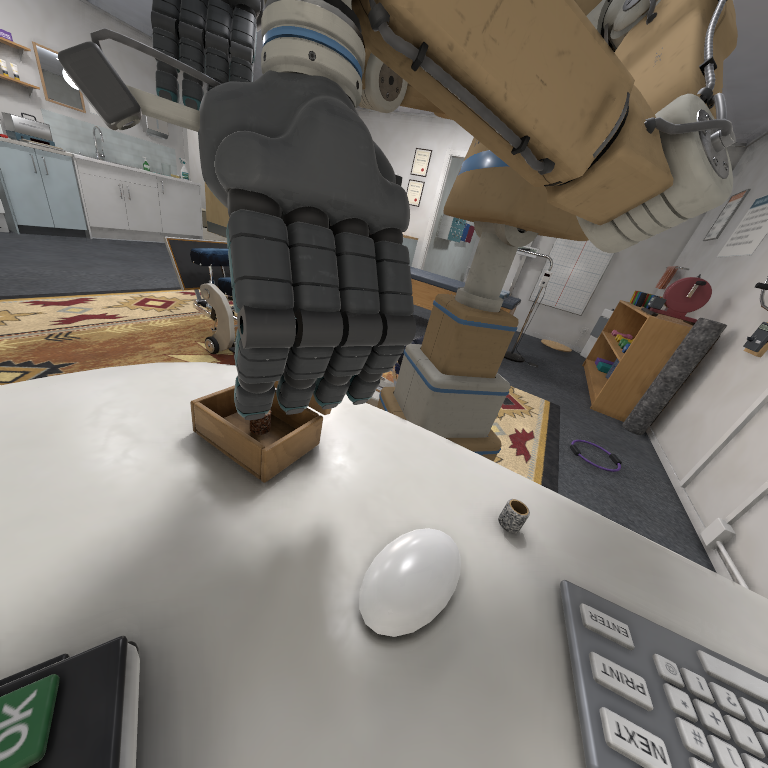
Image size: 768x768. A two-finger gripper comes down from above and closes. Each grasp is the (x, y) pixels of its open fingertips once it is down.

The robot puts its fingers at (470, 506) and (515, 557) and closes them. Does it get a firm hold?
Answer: No

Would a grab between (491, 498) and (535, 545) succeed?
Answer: Yes

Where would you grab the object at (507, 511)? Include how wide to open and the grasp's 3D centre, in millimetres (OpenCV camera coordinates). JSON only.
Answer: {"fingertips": [[490, 506], [531, 536]], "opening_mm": 44, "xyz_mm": [127, 138, 303]}

